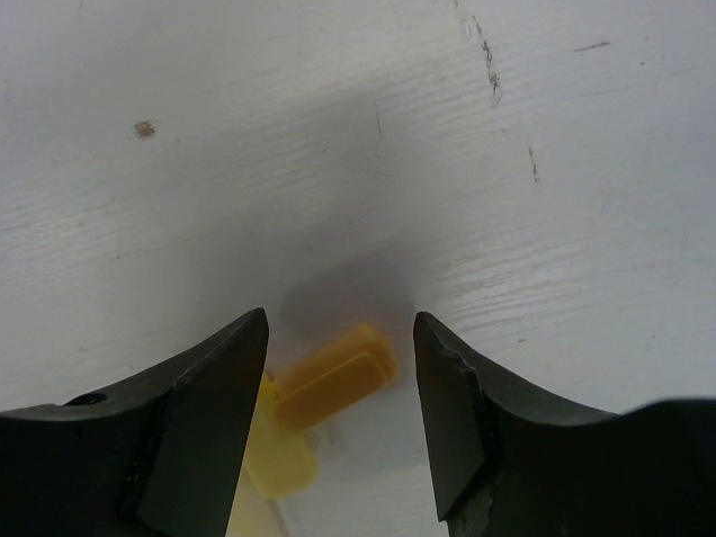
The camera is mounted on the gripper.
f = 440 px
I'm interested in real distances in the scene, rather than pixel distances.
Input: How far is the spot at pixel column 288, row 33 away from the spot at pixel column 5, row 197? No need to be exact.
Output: 4 inches
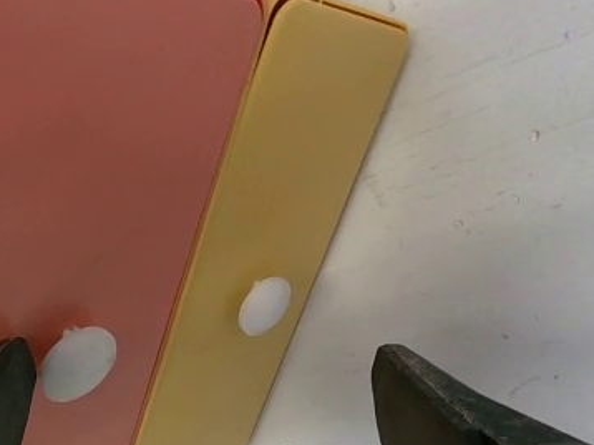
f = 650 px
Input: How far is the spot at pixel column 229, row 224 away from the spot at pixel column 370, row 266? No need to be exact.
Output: 3 inches
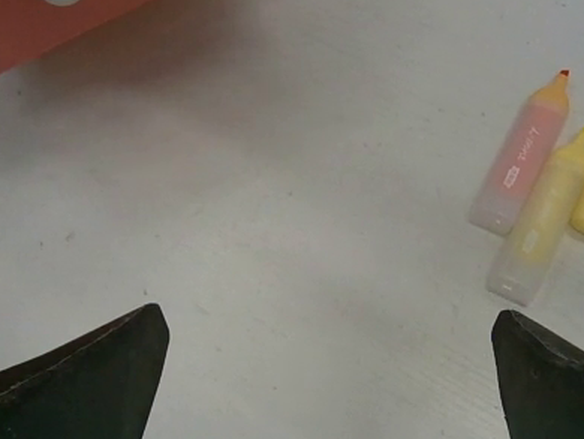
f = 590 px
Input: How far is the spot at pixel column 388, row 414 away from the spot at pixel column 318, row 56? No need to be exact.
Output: 9 inches
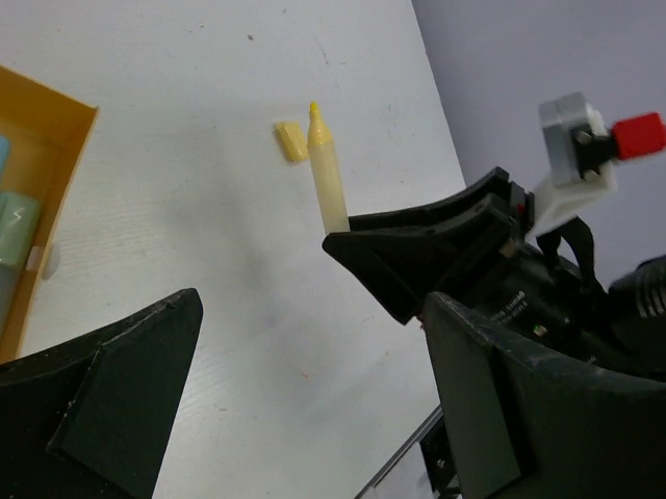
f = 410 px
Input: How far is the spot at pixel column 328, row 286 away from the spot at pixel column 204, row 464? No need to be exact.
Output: 8 inches
